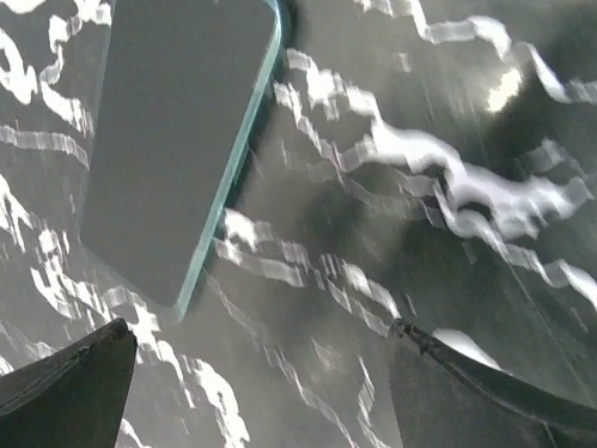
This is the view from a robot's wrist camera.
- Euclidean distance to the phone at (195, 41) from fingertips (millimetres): 110
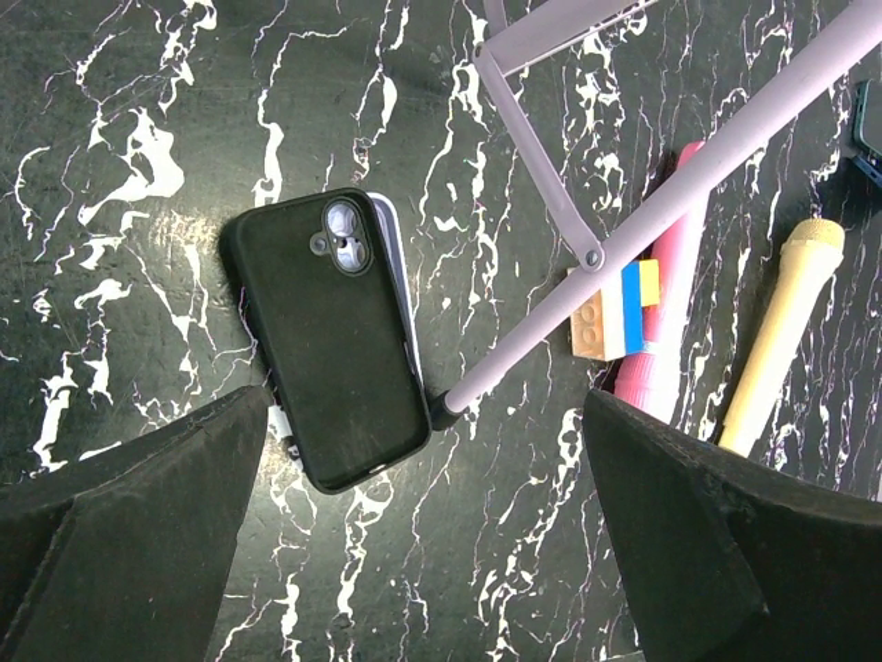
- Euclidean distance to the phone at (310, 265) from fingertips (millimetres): 148
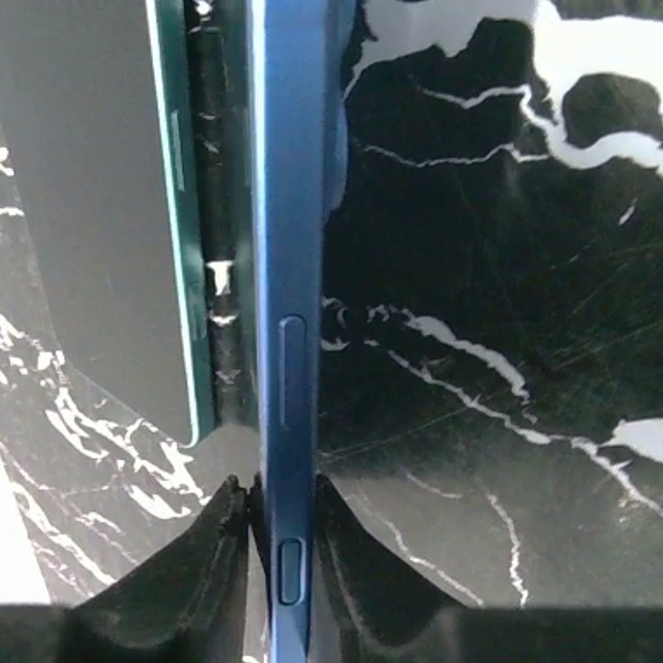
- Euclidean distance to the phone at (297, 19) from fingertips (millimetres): 101
